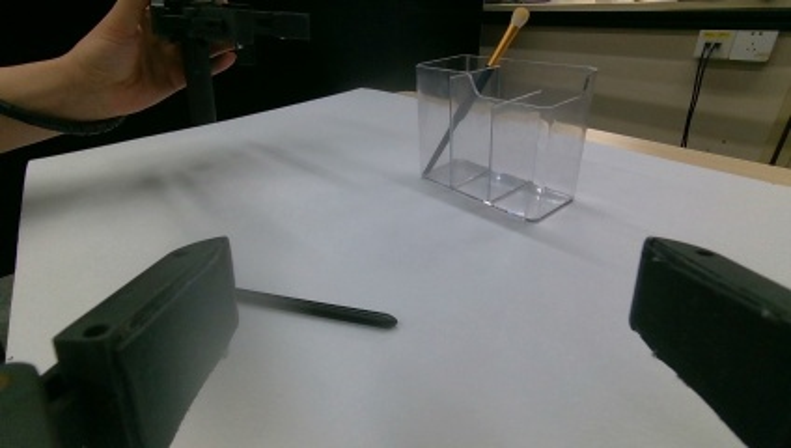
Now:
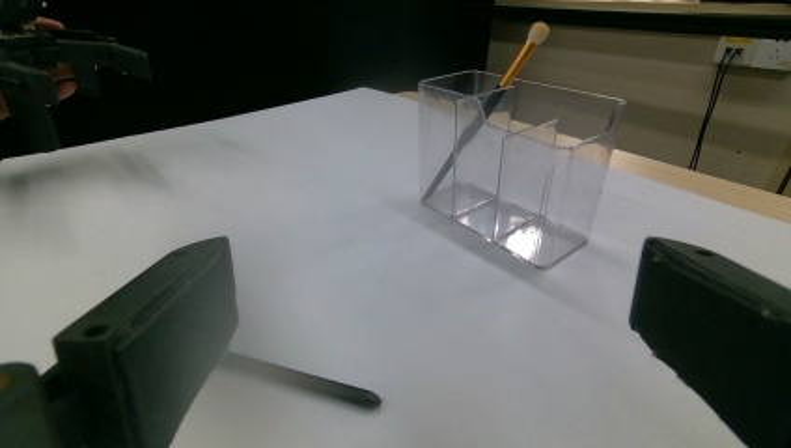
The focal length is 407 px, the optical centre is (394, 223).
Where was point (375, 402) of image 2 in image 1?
[392, 322]
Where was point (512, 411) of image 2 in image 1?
[509, 325]
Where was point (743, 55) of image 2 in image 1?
[721, 48]
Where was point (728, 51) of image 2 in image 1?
[707, 45]
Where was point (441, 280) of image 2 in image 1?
[443, 236]
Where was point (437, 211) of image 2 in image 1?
[437, 183]
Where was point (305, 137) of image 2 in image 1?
[310, 130]
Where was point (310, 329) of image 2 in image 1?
[330, 276]
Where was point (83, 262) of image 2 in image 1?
[119, 237]
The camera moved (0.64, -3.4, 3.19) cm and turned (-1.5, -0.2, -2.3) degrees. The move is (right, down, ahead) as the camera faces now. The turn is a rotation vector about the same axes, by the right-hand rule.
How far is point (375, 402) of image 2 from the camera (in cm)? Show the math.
Same point in image 1: (392, 322)
Lens distortion: small
Without the rotation = (392, 322) rotated by (1.5, 0.2, 2.3) degrees = (390, 311)
Disparity in y = 311 - 402 = -91 px
Pixels from centre = 311 - 223 = 88 px
Depth = (focal length * move down - pixels from centre * move ahead) / disparity = (407 * (-3.4) - 88 * 3.19) / (-91) = (-1383.8 - 280.72) / (-91) = -1664.52 / (-91) = 18.3 cm
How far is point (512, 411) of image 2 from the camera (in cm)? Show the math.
Same point in image 1: (509, 325)
Lens distortion: small
Without the rotation = (509, 325) rotated by (1.5, 0.2, 2.3) degrees = (506, 318)
Disparity in y = 318 - 411 = -93 px
Pixels from centre = 318 - 223 = 95 px
Depth = (focal length * move down - pixels from centre * move ahead) / disparity = (407 * (-3.4) - 95 * 3.19) / (-93) = (-1383.8 - 303.05) / (-93) = -1686.85 / (-93) = 18.1 cm
